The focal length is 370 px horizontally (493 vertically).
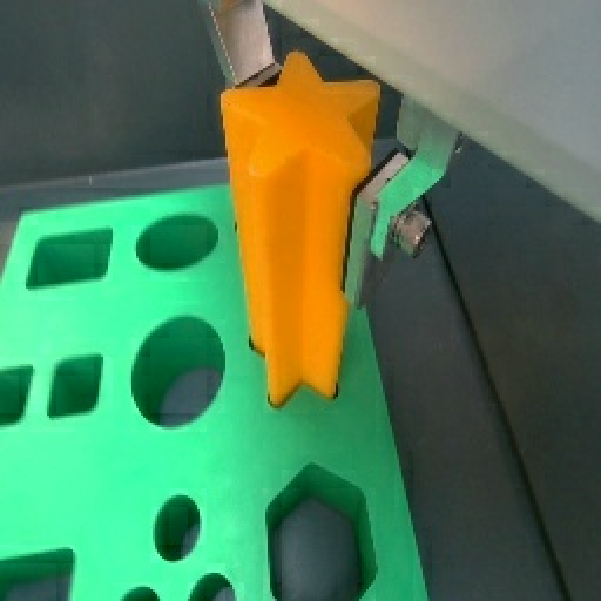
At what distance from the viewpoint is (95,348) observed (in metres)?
0.213

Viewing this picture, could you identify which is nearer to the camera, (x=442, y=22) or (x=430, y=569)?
(x=442, y=22)

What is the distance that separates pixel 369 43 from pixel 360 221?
0.043 m

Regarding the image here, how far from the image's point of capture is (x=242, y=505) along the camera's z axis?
176 millimetres

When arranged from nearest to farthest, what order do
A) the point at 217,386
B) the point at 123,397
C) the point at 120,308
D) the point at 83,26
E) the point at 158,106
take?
the point at 123,397
the point at 120,308
the point at 217,386
the point at 83,26
the point at 158,106

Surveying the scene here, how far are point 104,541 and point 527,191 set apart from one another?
1.013 feet

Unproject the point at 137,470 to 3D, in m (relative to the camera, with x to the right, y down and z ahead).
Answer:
(-0.079, 0.064, 0.183)

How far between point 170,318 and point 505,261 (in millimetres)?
234

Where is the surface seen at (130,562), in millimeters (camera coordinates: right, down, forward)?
(-75, 90, 166)

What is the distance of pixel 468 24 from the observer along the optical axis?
0.065 m

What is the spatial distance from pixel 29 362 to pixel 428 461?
0.246 m

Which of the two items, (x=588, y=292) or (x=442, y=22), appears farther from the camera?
(x=588, y=292)

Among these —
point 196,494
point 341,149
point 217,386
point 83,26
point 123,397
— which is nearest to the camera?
point 341,149

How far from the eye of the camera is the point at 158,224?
259mm

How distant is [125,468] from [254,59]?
0.156 metres

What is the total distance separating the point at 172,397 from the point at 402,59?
0.715ft

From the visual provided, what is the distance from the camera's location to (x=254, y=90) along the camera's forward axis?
0.423ft

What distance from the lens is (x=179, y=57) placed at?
1.022 feet

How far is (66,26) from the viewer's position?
0.290 meters

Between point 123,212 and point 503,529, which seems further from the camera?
point 123,212

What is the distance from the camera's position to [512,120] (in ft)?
0.223

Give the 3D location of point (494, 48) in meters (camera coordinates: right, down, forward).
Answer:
(0.035, -0.033, 0.064)

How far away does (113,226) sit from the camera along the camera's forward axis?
10.04 inches
